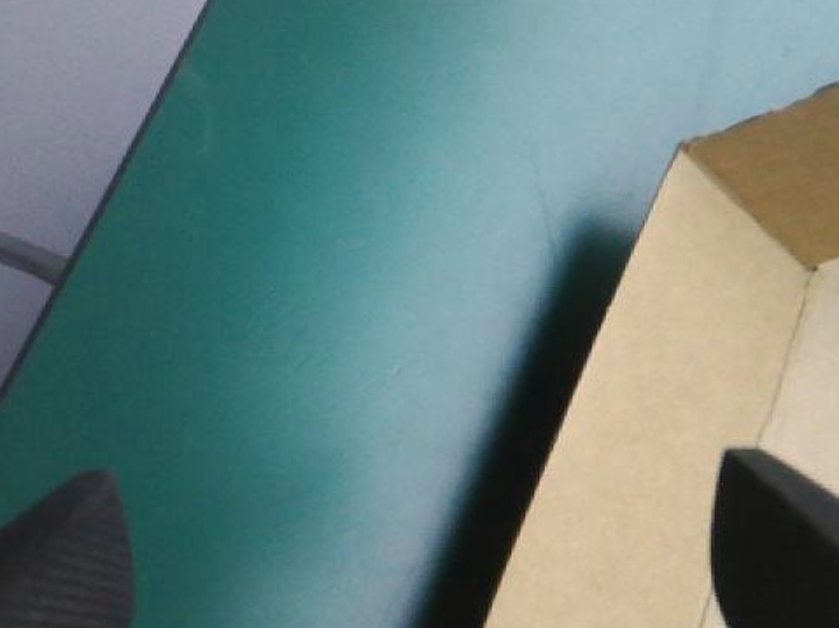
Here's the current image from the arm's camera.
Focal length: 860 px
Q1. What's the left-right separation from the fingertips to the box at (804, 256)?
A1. Right by 17.2 centimeters

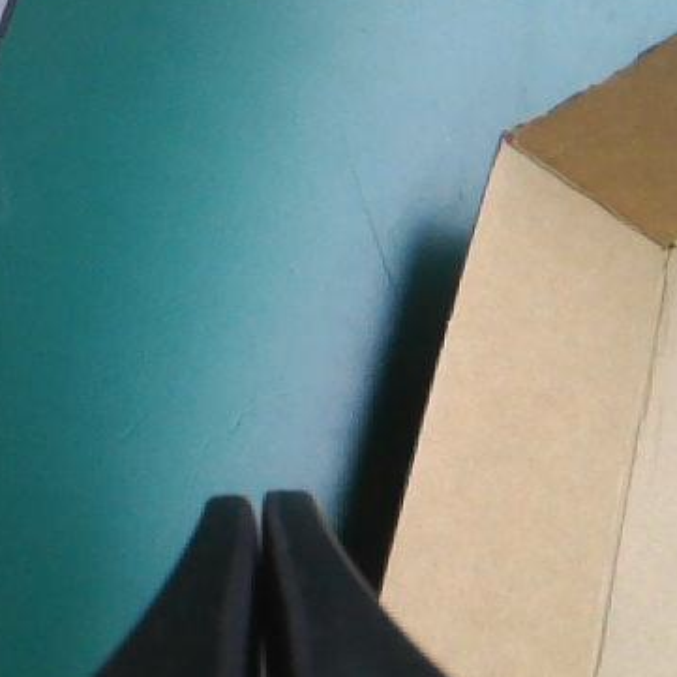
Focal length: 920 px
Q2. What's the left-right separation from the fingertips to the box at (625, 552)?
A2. Right by 13.8 centimeters

